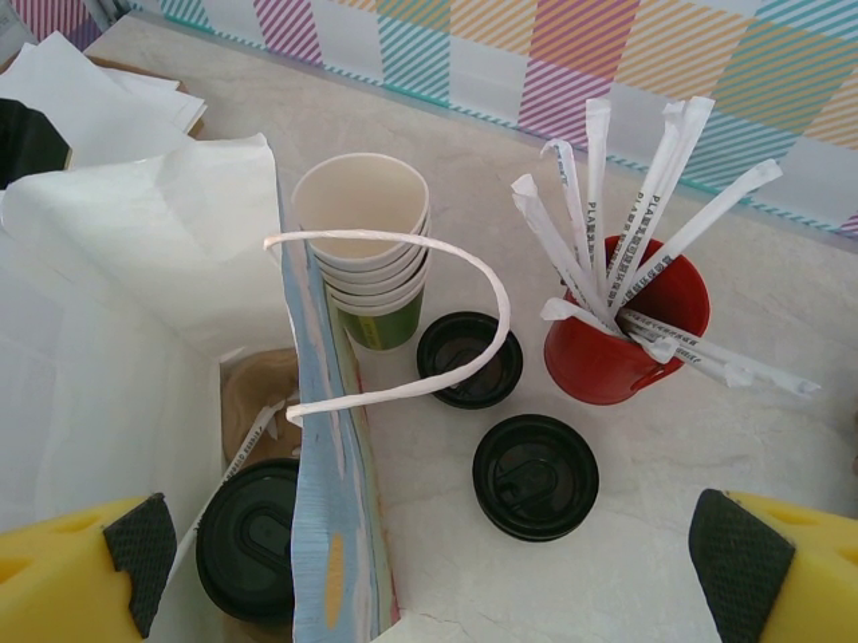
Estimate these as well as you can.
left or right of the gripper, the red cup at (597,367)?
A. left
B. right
B

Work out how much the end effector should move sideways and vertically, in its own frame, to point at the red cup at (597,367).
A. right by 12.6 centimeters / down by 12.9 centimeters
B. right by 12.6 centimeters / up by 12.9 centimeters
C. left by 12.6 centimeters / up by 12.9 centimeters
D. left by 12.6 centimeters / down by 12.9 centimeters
A

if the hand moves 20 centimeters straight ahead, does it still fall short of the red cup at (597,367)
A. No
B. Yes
B

